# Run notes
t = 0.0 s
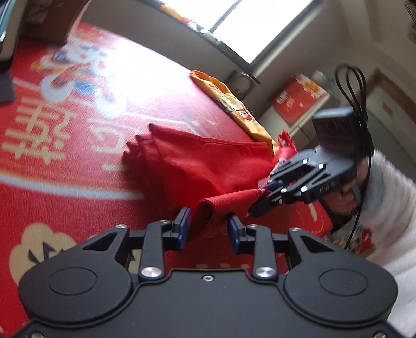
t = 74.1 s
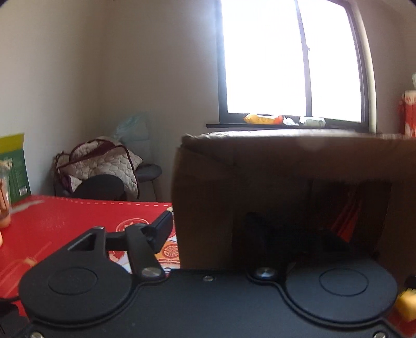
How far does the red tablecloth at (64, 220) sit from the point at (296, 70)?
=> The point at (296, 70) and the red tablecloth at (64, 220) are 65.2 in apart.
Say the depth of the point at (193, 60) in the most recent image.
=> Seen from the camera, the point at (193, 60) in the most recent image lies at a depth of 46.8 in.
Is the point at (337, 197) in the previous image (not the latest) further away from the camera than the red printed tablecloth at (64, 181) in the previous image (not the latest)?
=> yes
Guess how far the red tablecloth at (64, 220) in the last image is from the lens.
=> The camera sees the red tablecloth at (64, 220) in the last image at a depth of 15.2 in.
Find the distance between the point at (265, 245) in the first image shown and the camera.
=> Measured from the camera, the point at (265, 245) in the first image shown is 3.2 in away.
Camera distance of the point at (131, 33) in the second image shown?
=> From the lens, the point at (131, 33) in the second image shown is about 44.1 in away.
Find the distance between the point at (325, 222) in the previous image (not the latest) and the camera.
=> The photo places the point at (325, 222) in the previous image (not the latest) at a depth of 19.9 in.
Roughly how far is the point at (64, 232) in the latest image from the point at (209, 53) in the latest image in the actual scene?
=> In the real scene, the point at (64, 232) in the latest image and the point at (209, 53) in the latest image are separated by 51.8 in, point to point.
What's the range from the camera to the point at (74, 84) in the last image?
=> From the lens, the point at (74, 84) in the last image is about 35.4 in away.
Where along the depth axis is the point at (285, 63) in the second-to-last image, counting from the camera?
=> Relative to the camera, the point at (285, 63) in the second-to-last image sits at a depth of 73.5 in.
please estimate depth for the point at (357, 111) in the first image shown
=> The point at (357, 111) in the first image shown has a depth from the camera of 7.4 in.
